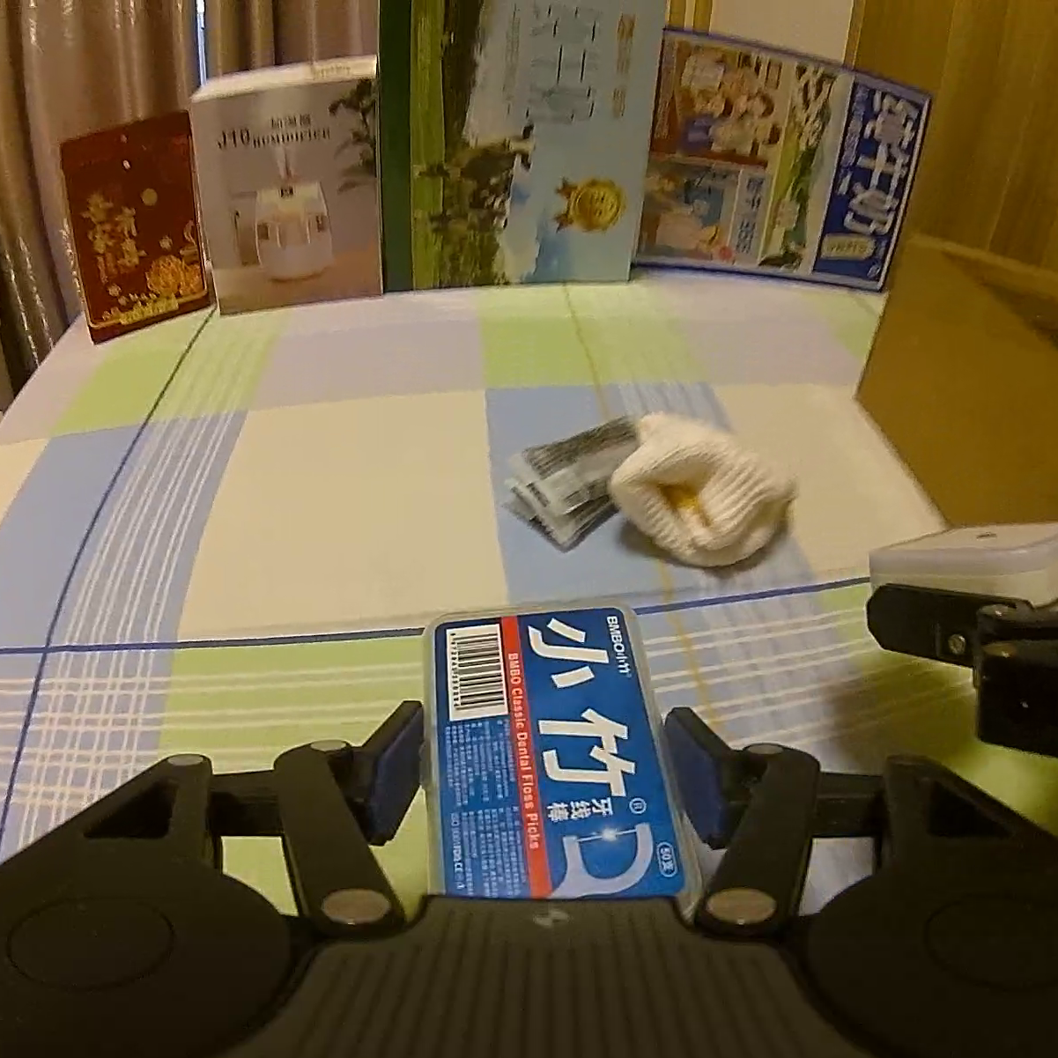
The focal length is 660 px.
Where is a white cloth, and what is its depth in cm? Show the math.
Pixel: (700, 494)
Edge pixels: (661, 546), (733, 437)
Size in pixels = √((733 − 661)² + (546 − 437)²) = 131 px
True size ≈ 5.8 cm
Distance = focal length × true size ÷ size in pixels = 660 × 5.8 ÷ 131 = 29.2 cm
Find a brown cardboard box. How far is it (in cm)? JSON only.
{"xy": [1018, 391], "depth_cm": 25.8}
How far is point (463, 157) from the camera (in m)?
0.409
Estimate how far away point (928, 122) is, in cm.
44.1
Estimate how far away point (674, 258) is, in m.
0.543
